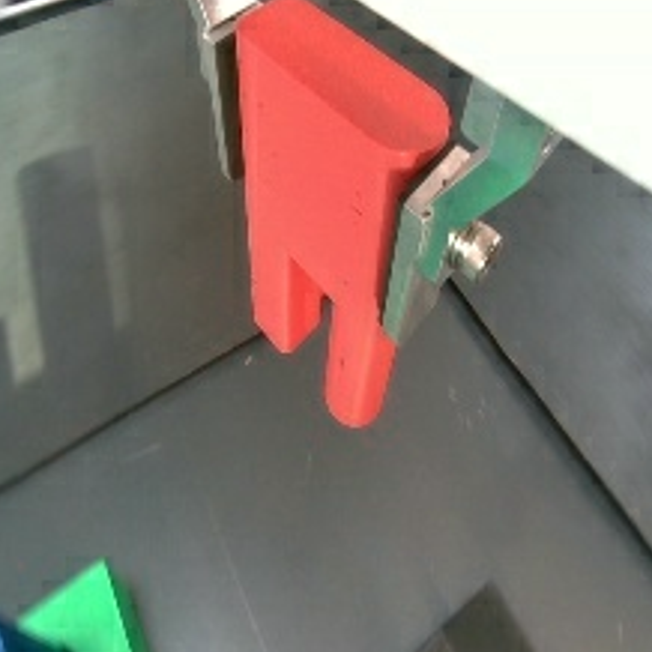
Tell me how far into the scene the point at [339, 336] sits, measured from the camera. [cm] ~15.5 cm.
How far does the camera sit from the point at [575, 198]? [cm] ~37.4 cm.
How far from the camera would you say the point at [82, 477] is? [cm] ~32.6 cm.
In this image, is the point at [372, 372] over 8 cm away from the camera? Yes.
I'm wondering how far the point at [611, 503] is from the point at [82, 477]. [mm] ~386 mm.
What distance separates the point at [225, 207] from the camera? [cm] ~35.6 cm.
